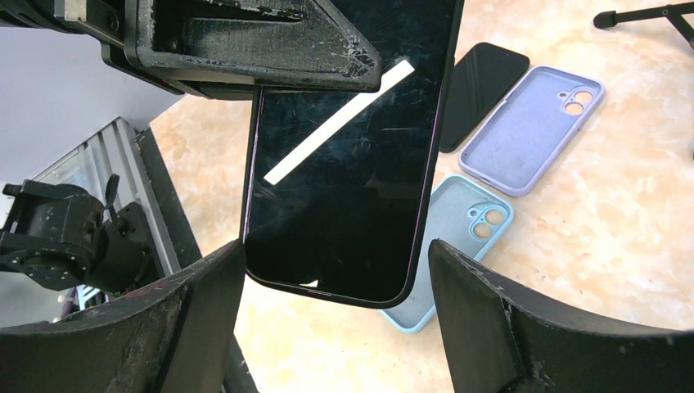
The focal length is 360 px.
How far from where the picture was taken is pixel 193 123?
21.21 inches

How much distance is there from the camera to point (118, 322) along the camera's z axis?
0.223ft

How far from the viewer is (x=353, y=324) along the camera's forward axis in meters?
0.326

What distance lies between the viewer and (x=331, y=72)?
12.8 cm

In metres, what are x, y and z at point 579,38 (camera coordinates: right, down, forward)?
(0.261, -0.179, 0.392)

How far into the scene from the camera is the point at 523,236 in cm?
31.5

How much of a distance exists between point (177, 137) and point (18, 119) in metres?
0.240

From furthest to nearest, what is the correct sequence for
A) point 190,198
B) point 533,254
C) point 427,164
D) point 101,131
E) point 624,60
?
point 101,131 → point 190,198 → point 624,60 → point 533,254 → point 427,164

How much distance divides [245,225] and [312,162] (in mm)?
38

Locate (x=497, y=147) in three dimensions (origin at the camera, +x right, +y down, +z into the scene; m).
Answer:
(0.152, -0.052, 0.358)

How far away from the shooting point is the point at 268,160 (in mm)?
139

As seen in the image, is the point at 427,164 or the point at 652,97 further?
the point at 652,97

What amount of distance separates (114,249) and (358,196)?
0.362 m

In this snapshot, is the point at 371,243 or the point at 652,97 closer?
the point at 371,243

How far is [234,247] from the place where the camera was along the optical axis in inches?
5.25

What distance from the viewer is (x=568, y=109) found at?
1.161 ft

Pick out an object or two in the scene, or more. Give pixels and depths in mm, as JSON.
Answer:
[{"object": "phone", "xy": [352, 164], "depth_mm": 136}]

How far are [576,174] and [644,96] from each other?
10.9 centimetres
